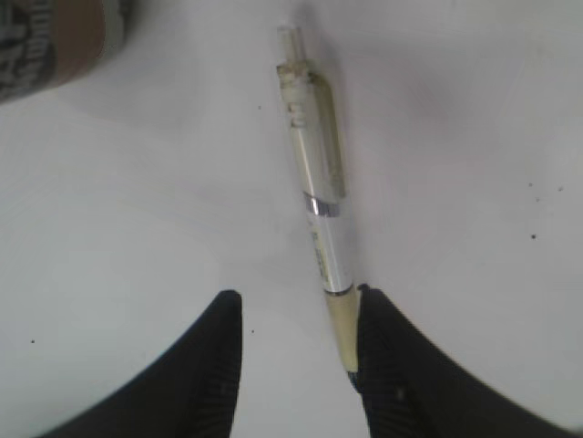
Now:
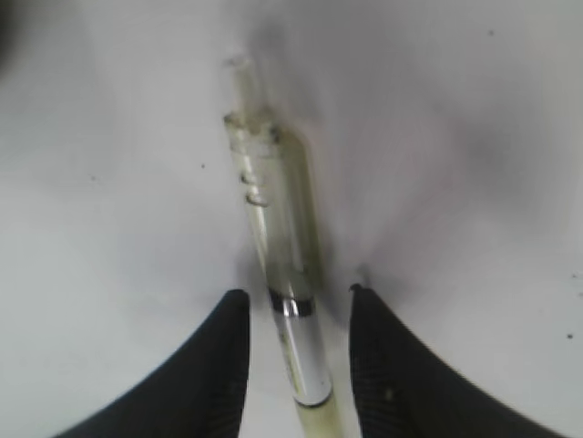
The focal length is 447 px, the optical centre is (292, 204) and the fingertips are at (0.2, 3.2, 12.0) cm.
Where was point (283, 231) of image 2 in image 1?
[316, 148]
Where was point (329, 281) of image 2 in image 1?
[348, 194]
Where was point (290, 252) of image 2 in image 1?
[321, 165]
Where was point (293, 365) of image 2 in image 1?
[324, 258]
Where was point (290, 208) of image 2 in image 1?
[321, 129]
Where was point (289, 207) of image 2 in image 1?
[320, 130]
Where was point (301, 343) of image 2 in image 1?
[329, 238]
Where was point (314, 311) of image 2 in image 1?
[338, 215]
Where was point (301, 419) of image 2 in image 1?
[329, 307]
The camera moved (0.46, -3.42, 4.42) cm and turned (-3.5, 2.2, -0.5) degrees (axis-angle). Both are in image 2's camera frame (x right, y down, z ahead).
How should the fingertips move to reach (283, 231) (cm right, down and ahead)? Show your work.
Same point in image 1: (316, 148)
Lens distortion: small
Corrected for the turn = (316, 148) rotated by (3.5, -2.2, 0.5) degrees = (300, 120)
Disparity in y = 120 - 231 = -111 px
Pixels from centre = 120 - 204 = -84 px
Depth = (focal length * move down - pixels from centre * move ahead) / disparity = (447 * (-3.42) - (-84) * 4.42) / (-111) = (-1528.74 - (-371.28)) / (-111) = -1157.46 / (-111) = 10.4 cm
Right of the camera = (x - centre x) * depth / focal length = (283 - 292) * 10.4 / 447 = -0.2 cm
Down from the camera = (y - centre y) * depth / focal length = (231 - 204) * 10.4 / 447 = 0.6 cm
Offset = (right, down, depth) - fingertips = (-0.2, 0.6, 10.4) - (0.2, 3.2, 12.0) = (-0.4, -2.6, -1.6) cm
Between the fingers? no
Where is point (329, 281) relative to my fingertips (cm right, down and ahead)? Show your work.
Same point in image 1: (348, 194)
Lens distortion: small
Corrected for the turn = (348, 194) rotated by (3.5, -2.2, 0.5) degrees = (331, 167)
Disparity in y = 167 - 281 = -114 px
Pixels from centre = 167 - 204 = -37 px
Depth = (focal length * move down - pixels from centre * move ahead) / disparity = (447 * (-3.42) - (-37) * 4.42) / (-114) = (-1528.74 - (-163.54)) / (-114) = -1365.2 / (-114) = 12.0 cm
Right of the camera = (x - centre x) * depth / focal length = (329 - 292) * 12.0 / 447 = 1.0 cm
Down from the camera = (y - centre y) * depth / focal length = (281 - 204) * 12.0 / 447 = 2.1 cm
Offset = (right, down, depth) - fingertips = (1.0, 2.1, 12.0) - (0.2, 3.2, 12.0) = (0.8, -1.1, 0.0) cm
Between the fingers? maybe
